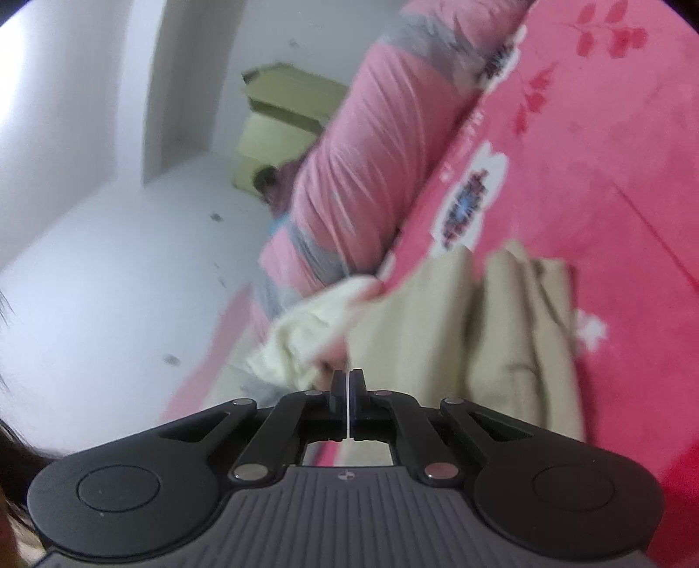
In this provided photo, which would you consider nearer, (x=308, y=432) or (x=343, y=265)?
(x=308, y=432)

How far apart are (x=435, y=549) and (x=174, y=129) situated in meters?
3.465

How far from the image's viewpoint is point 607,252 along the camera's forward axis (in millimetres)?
154

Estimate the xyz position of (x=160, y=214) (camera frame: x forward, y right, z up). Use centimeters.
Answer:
(213.9, -143.4, 64.5)

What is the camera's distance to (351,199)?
2.592 feet

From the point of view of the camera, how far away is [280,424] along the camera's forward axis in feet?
0.242

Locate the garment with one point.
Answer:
(437, 328)

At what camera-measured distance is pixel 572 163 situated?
0.222 meters

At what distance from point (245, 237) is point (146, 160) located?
3.728 ft

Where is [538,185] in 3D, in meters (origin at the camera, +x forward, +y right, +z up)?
(0.276, 0.191, 0.115)

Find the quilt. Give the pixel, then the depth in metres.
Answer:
[371, 153], 0.714 metres

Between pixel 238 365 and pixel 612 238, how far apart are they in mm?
1684

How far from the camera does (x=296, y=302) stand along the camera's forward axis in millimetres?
991

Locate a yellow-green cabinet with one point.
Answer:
(280, 114)

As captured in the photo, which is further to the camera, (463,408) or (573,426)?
(573,426)

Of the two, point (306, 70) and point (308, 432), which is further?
point (306, 70)

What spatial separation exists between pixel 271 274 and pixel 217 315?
3.114ft

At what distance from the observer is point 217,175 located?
8.711ft

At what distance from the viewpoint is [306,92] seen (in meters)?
1.998

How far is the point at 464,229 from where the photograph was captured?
0.441m
